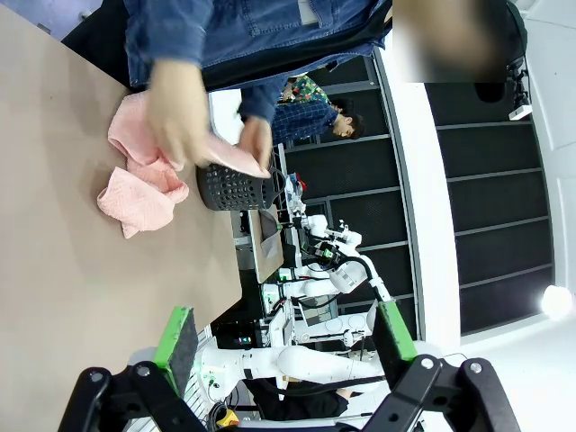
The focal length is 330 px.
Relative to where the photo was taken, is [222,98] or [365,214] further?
[365,214]

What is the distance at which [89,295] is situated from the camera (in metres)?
0.44

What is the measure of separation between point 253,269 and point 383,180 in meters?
3.06

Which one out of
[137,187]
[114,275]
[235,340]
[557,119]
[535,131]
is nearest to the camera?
[114,275]

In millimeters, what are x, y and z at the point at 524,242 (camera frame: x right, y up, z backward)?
(3475, -314, -3896)

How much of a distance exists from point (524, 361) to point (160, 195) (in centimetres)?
470.3

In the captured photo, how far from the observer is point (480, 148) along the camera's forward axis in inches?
157.81

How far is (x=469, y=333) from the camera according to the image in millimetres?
4058

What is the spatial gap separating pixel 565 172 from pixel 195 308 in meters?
4.77

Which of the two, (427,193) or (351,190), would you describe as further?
(351,190)

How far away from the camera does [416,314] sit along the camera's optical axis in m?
4.35

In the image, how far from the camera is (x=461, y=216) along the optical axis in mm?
4078

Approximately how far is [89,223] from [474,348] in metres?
4.83

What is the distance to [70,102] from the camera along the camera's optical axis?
16.94 inches

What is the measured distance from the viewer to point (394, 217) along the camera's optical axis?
4.54 metres

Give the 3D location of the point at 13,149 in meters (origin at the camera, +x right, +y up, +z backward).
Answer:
(-0.357, 0.093, -0.311)

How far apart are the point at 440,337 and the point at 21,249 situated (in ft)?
15.54

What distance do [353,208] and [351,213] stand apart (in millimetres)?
83

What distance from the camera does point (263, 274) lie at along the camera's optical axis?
2230 mm

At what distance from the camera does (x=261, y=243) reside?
7.570 feet

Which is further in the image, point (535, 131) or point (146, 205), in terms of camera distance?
point (535, 131)

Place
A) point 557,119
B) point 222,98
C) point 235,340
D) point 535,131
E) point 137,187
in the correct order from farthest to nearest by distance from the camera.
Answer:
1. point 535,131
2. point 557,119
3. point 235,340
4. point 222,98
5. point 137,187

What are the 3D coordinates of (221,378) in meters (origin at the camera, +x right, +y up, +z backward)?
(-0.228, -0.551, -1.039)
